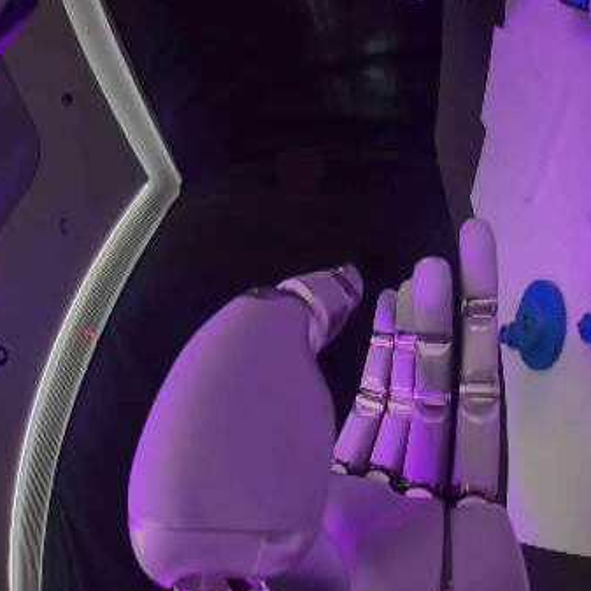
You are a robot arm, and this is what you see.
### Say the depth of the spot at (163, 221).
134cm

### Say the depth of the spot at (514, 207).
17cm

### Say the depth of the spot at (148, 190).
129cm

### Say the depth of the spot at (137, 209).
123cm

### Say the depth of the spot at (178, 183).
146cm

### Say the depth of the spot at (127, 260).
116cm

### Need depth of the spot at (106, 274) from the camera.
106cm

